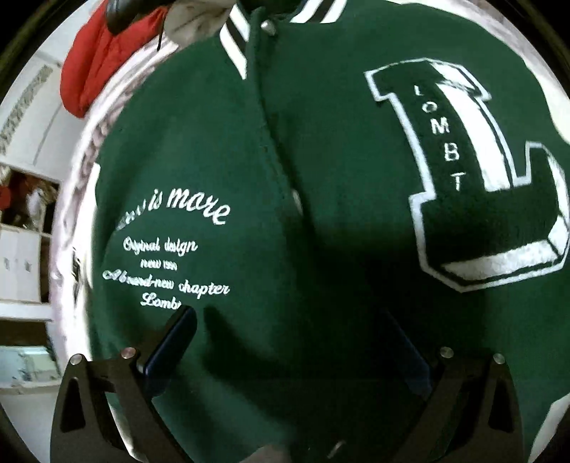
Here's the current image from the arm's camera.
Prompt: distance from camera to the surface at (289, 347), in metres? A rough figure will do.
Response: 0.11 metres.

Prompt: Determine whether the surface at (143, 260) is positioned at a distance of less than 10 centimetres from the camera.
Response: No.

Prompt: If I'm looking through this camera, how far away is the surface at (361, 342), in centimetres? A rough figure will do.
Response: 10 centimetres.

